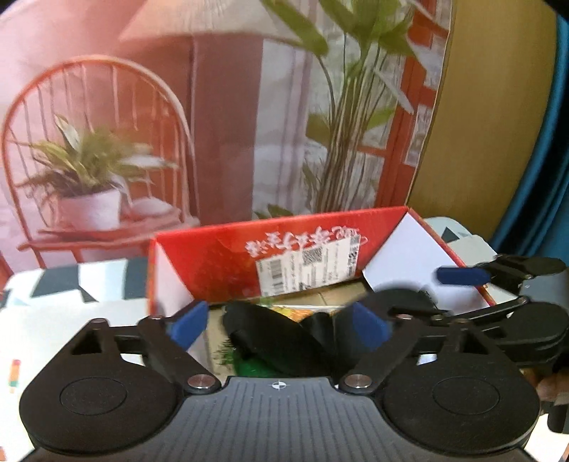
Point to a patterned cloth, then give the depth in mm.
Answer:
(64, 284), 306 mm

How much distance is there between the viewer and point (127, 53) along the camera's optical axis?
265 millimetres

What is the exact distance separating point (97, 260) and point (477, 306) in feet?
2.144

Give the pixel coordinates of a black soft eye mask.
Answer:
[270,338]

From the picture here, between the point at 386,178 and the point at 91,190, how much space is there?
60.2 cm

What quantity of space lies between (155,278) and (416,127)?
1.807 feet

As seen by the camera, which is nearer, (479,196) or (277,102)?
(277,102)

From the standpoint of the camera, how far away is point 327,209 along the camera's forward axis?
56.7 cm

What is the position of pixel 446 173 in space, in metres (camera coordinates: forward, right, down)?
(0.555, 0.420, -0.162)

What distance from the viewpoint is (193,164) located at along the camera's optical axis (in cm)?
42.1

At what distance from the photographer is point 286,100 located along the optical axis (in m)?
0.390

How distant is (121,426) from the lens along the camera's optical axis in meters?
0.037

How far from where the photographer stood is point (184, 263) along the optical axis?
0.817ft

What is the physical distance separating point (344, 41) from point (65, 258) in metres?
0.702

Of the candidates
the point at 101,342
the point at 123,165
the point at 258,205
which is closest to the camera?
the point at 101,342

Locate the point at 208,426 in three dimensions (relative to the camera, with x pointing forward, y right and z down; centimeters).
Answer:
(4.3, -1.5, 3.9)

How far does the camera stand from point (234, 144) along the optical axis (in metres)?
0.420

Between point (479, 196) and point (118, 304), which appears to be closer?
point (118, 304)

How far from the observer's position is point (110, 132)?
1.099 feet

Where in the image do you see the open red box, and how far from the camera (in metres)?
(227, 263), 0.267 metres
